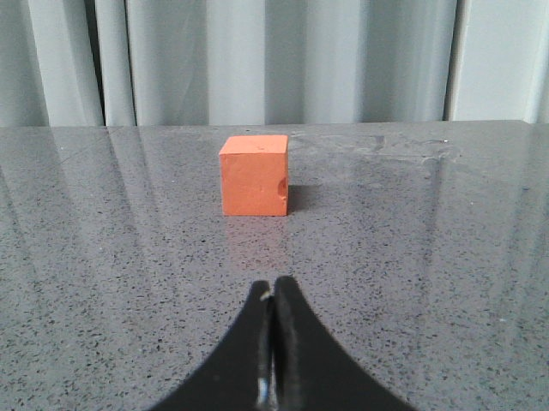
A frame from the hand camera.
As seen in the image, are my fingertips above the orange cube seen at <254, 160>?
No
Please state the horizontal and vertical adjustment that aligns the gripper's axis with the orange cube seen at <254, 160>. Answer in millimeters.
Left: 20 millimeters / down: 31 millimeters
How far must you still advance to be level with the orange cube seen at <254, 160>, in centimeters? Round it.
Approx. 26 centimeters
